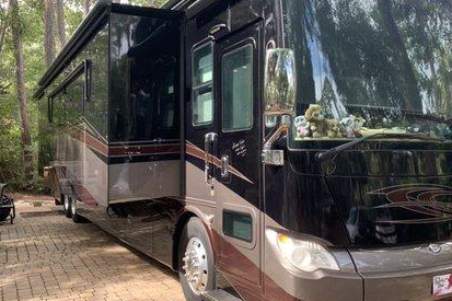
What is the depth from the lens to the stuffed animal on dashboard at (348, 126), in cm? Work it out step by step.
Edges: (349, 115), (349, 138)
Real size across the view ≈ 15.2 cm
Size in the image = 138 - 115 = 23 px
Focal length ≈ 490 px
Depth = focal length · real size / size in the image = 490 · 15.2 / 23 = 323.8 cm
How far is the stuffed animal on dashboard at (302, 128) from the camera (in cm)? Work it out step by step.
Edges: (302, 115), (302, 138)
Real size across the view ≈ 14.8 cm
Size in the image = 138 - 115 = 23 px
Depth = focal length · real size / size in the image = 490 · 14.8 / 23 = 315.3 cm
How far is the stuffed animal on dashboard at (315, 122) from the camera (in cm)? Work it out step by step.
Edges: (312, 103), (320, 137)
Real size across the view ≈ 21.8 cm
Size in the image = √((320 - 312)² + (137 - 103)²) = 35 px
Depth = focal length · real size / size in the image = 490 · 21.8 / 35 = 305.2 cm
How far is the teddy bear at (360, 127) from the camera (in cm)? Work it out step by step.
Edges: (360, 117), (357, 136)
Real size across the view ≈ 13.2 cm
Size in the image = √((360 - 357)² + (136 - 117)²) = 19 px
Depth = focal length · real size / size in the image = 490 · 13.2 / 19 = 340.4 cm
